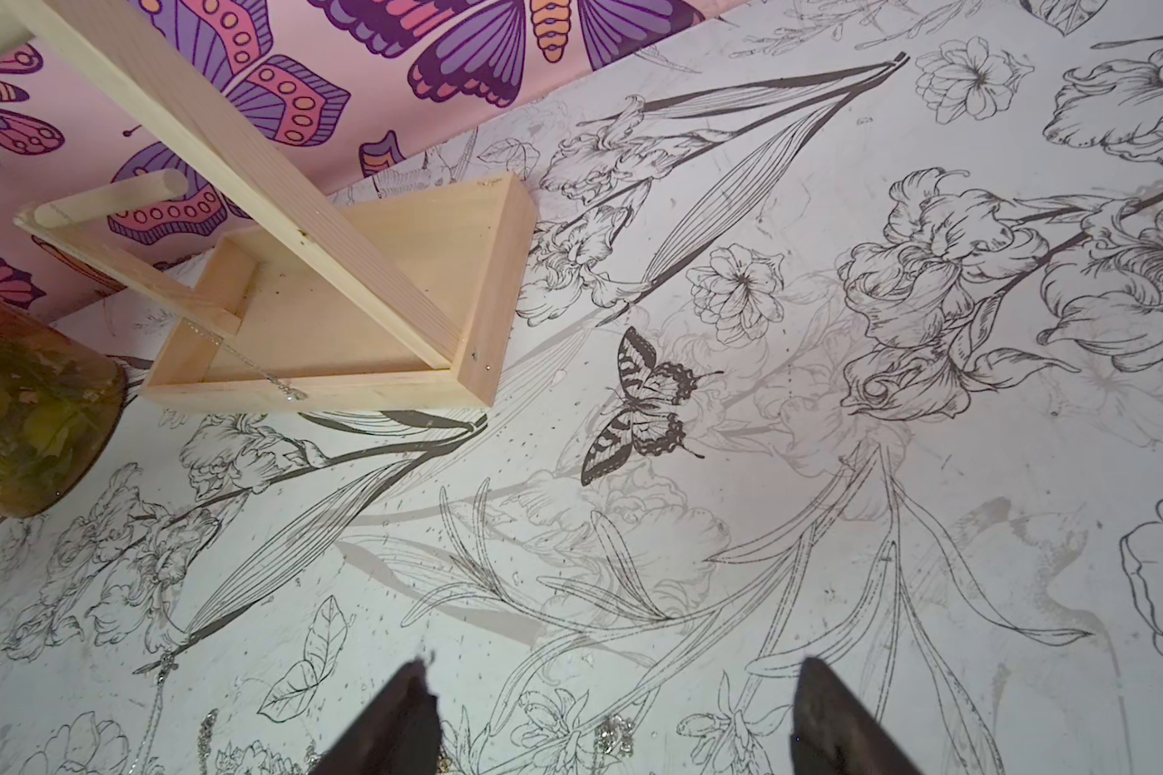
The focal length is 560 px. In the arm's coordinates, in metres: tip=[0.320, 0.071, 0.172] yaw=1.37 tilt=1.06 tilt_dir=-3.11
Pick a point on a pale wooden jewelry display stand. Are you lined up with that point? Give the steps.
Pale wooden jewelry display stand: at (364, 299)
Spot straight below the gripper: (766, 726)
Offset right in the image ≈ -0.156 m
Offset up in the image ≈ 0.168 m
Image right, in the arm's axes = (cos(yaw), sin(yaw)) = (cos(1.37), sin(1.37)) = (0.199, 0.980)
Image up, in the arm's axes = (-sin(yaw), cos(yaw)) = (-0.980, 0.199)
Move = offset right * image right + offset up * image up = -0.156 * (0.199, 0.980) + 0.168 * (-0.980, 0.199) = (-0.196, -0.119) m
Target = tip + move = (0.320, 0.071) + (-0.196, -0.119) = (0.124, -0.048) m
Length of the move = sqrt((-0.196)^2 + (-0.119)^2) = 0.229 m
Lined up (within 0.02 m)? 0.229 >= 0.02, so no
